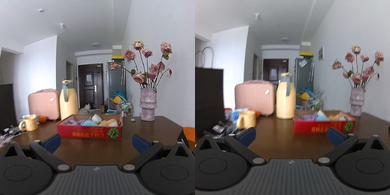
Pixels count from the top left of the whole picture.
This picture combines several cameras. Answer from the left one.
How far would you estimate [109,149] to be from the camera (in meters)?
0.399

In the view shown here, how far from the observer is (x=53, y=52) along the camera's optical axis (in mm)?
2912

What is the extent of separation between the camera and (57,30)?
2.552m

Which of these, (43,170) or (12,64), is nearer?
(43,170)

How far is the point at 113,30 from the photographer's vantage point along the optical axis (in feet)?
8.695

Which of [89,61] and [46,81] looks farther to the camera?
[89,61]

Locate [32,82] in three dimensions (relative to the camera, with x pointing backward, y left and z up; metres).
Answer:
(-3.045, 2.018, 0.509)

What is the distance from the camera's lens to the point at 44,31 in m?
2.448

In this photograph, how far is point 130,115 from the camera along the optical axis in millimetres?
2331

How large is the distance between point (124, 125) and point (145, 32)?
1.191m

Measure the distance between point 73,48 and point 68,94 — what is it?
411.0 centimetres

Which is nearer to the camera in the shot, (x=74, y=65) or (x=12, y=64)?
(x=12, y=64)

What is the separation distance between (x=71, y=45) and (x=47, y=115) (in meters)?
3.695

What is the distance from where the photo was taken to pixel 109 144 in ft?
1.443

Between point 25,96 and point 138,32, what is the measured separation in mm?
3531

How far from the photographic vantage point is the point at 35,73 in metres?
3.014

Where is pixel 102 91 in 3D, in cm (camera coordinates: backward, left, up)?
(-504.8, -19.9, 26.8)
